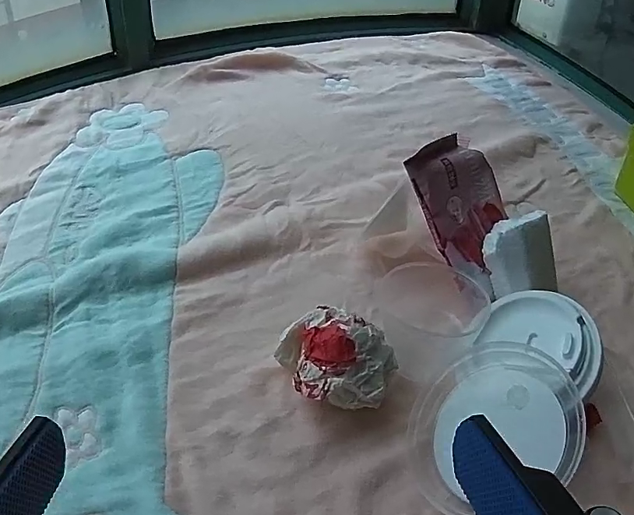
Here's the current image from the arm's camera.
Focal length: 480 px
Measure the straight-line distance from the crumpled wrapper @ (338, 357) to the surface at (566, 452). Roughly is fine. About 13 centimeters, straight-line.
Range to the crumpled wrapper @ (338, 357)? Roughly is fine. Estimated at 24 centimeters.
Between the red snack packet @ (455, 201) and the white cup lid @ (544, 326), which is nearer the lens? The white cup lid is nearer.
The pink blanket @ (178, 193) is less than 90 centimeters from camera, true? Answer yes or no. Yes
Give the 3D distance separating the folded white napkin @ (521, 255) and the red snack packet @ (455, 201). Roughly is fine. Roughly 6 centimeters.
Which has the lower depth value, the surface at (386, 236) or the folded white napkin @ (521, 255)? It looks like the folded white napkin @ (521, 255) is nearer.
